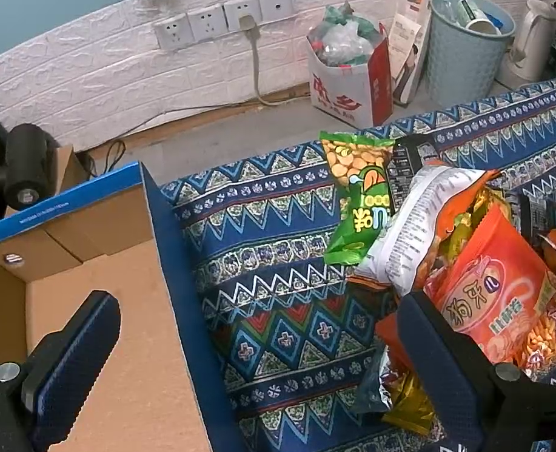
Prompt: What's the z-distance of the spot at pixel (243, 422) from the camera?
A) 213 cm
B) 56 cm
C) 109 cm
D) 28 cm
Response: D

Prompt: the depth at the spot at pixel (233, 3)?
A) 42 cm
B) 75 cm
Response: B

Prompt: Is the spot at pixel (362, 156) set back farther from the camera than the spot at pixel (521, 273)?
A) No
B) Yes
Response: B

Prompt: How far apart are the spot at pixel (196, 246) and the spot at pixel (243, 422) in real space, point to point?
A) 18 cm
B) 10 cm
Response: A

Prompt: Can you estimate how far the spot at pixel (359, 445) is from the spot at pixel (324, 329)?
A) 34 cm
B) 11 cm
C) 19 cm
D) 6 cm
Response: B

